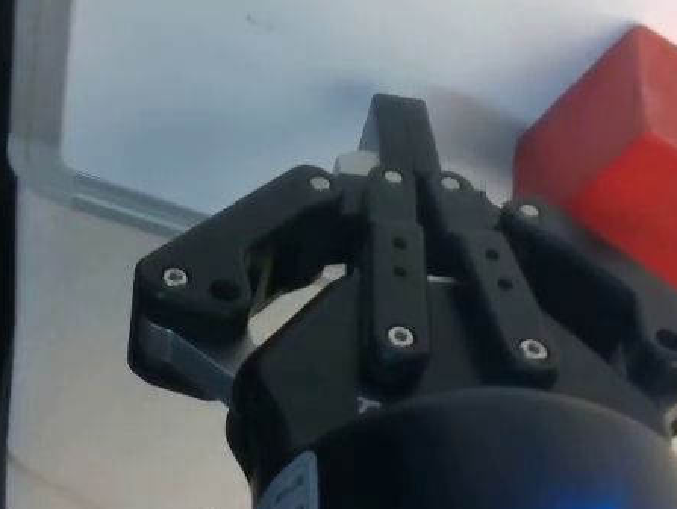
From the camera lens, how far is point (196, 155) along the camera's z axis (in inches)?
12.25

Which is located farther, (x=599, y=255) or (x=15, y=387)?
(x=15, y=387)

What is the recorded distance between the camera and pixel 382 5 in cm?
26.5

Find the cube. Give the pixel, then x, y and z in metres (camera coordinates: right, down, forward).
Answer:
(655, 164), at (0.074, -0.021, 0.221)

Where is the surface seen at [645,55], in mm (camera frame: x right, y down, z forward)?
(79, -51, 245)

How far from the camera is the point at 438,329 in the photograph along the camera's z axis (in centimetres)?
15.2

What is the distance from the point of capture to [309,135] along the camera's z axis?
29.9 cm

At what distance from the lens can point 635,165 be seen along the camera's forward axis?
0.730 feet

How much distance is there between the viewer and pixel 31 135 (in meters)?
0.314

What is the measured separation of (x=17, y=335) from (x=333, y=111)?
0.198 meters

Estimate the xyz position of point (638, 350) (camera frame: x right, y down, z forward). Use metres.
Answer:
(0.052, 0.017, 0.163)

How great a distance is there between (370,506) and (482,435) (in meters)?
0.017

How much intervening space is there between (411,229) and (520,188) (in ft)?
0.339

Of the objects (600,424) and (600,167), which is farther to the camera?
(600,167)

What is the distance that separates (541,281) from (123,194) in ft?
0.596

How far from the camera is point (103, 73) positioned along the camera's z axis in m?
0.294

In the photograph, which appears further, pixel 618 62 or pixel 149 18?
pixel 149 18

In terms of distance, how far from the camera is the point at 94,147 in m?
0.315
